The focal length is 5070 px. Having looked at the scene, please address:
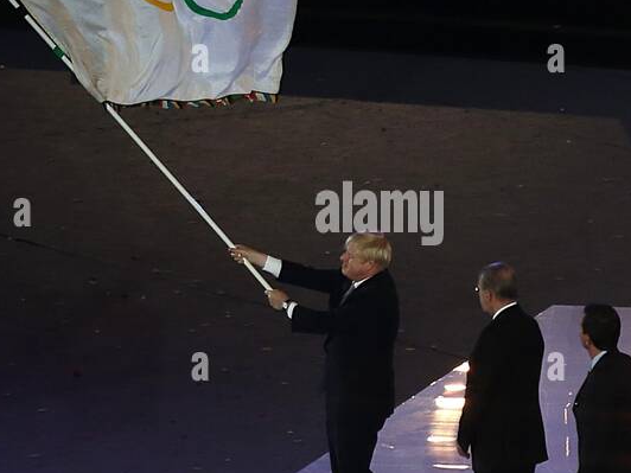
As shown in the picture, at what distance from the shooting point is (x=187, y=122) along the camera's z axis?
122ft

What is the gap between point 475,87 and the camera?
38.2 metres

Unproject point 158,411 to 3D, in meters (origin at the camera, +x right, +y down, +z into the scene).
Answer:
(-0.82, 0.91, 26.38)

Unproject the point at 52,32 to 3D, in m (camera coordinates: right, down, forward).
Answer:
(-1.12, -0.87, 21.55)

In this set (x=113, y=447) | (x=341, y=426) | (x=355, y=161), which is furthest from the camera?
(x=355, y=161)

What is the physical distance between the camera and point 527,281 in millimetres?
30079

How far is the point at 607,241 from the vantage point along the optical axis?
31.5 meters

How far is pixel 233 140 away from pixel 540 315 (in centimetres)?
1053

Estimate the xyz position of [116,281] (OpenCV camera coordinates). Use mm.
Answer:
(-1194, 271, 30485)

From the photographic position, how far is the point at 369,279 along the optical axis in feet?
61.5

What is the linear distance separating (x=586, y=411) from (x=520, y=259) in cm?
1379

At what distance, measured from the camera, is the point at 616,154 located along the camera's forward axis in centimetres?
3467

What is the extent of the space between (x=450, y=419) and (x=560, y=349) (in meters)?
1.62

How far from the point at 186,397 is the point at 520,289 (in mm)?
3525

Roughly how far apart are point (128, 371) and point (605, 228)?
5.26 meters

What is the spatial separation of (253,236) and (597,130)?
451cm

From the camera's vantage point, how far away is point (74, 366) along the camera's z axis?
2770cm

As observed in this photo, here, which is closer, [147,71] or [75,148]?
[147,71]

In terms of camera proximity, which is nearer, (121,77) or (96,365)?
(121,77)

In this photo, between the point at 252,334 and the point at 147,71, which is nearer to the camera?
the point at 147,71

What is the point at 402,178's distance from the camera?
34030 mm

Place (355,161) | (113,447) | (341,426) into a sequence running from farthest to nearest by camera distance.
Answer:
(355,161) → (113,447) → (341,426)

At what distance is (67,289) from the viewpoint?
30.2 meters
